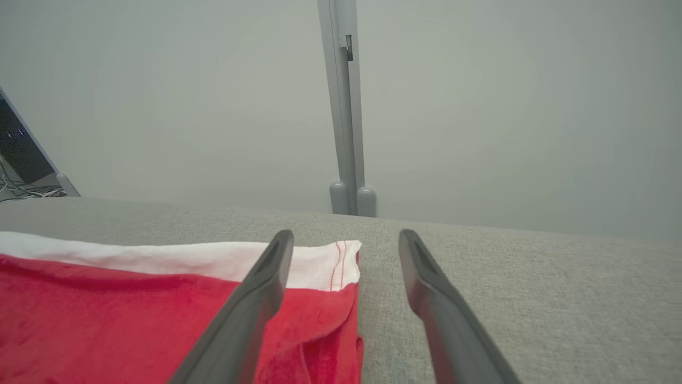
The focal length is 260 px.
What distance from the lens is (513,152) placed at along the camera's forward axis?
0.425m

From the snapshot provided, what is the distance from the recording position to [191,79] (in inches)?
21.11

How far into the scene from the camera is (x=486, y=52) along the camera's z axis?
36.1 centimetres

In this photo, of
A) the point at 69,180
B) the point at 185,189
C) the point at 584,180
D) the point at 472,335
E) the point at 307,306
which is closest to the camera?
the point at 472,335

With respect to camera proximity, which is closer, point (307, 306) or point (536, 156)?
point (307, 306)

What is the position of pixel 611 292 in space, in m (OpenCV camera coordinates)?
(0.167, 0.048, 0.155)

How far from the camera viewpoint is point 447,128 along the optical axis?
436 millimetres

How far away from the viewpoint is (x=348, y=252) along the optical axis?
0.508 ft

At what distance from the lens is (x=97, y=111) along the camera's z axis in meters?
0.660

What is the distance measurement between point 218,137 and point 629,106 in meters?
0.731

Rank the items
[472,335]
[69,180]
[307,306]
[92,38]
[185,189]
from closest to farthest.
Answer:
[472,335]
[307,306]
[92,38]
[185,189]
[69,180]

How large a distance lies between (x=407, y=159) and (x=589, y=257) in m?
0.337

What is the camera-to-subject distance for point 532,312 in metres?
0.147

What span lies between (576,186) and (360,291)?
18.29 inches

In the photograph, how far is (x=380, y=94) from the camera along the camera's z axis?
438mm

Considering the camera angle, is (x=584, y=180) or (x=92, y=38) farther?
(x=92, y=38)

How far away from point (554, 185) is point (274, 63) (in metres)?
0.533

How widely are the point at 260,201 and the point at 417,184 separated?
15.75 inches

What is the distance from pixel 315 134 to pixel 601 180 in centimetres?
49.9

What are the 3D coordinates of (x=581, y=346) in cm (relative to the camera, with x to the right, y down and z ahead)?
(12.1, 6.7, 12.7)

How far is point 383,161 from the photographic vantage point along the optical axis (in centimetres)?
50.6

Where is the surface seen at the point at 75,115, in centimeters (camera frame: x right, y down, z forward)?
(-72.8, -27.0, 68.9)

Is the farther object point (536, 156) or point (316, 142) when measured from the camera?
point (316, 142)
